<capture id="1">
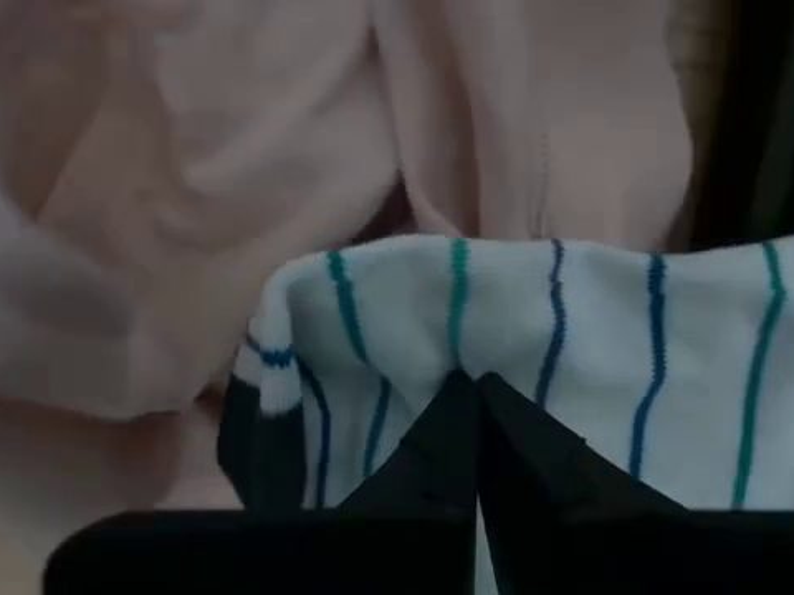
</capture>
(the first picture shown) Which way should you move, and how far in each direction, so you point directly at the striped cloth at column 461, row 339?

3 millimetres left / 11 millimetres up

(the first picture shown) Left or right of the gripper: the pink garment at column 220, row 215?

Left

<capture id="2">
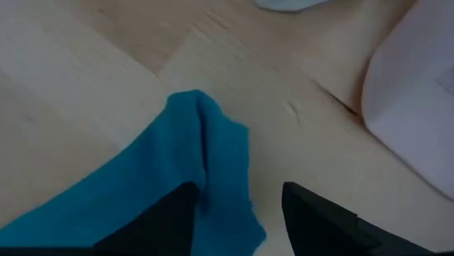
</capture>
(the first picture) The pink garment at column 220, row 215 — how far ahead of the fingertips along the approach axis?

16 millimetres

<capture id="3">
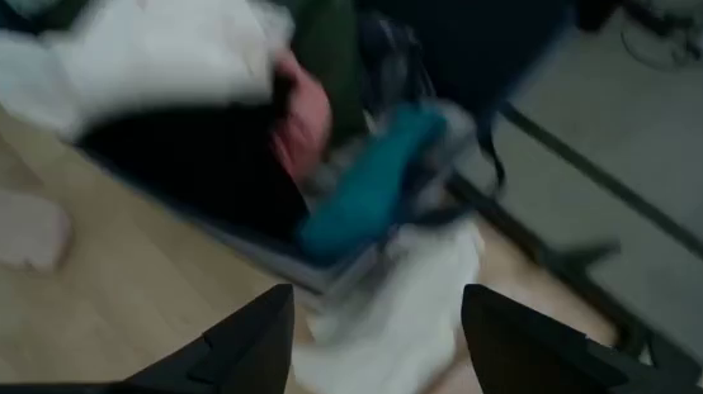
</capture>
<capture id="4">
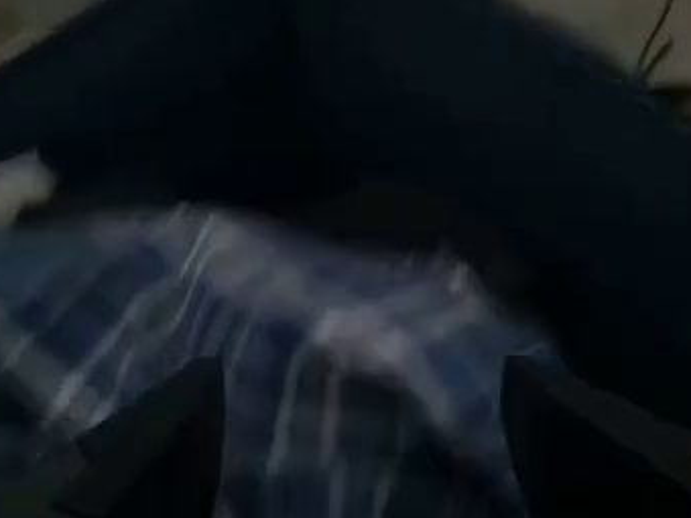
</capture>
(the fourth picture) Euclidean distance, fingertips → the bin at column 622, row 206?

221 millimetres

